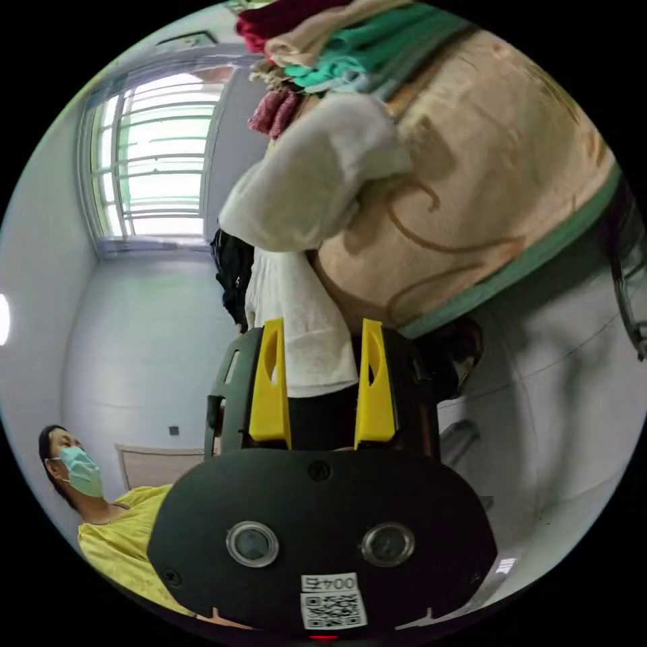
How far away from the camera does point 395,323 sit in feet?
0.865

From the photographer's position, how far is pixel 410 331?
282mm

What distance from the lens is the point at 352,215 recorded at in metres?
0.181

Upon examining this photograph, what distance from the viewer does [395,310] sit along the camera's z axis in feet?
0.780

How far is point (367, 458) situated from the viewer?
0.154ft

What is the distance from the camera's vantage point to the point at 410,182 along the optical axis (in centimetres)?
13.0

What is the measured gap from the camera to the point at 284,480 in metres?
0.042

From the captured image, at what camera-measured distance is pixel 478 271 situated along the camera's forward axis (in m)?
0.158

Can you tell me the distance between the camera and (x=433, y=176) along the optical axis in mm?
114
